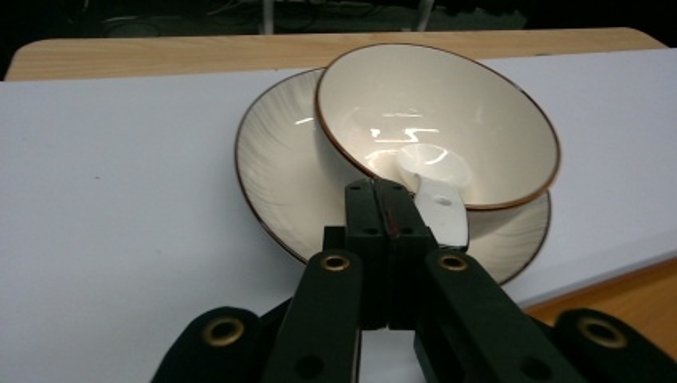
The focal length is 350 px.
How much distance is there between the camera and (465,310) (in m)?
0.058

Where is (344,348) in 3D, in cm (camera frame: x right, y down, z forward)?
(0.1, 2.3, 5.1)

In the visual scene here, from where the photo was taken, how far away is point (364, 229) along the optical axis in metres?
0.084

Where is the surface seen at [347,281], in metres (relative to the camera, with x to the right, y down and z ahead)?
(0.002, 0.017, 0.066)

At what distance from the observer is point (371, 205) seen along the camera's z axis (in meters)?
0.098

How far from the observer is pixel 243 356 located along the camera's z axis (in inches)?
2.03

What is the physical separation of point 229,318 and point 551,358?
0.163ft

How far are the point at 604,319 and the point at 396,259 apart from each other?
39 mm

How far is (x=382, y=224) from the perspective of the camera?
8.7cm

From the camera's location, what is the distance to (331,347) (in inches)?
2.00

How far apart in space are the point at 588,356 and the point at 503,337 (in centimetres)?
1.3

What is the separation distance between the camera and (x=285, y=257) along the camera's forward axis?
20.1 cm

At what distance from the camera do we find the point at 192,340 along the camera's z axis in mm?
54

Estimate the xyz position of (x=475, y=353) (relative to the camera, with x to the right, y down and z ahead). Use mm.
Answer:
(20, 24, 51)

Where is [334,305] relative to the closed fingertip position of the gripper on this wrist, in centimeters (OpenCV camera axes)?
(-1.0, 1.2, -5.4)

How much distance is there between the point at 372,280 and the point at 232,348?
0.123 ft

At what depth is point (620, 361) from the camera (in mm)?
50
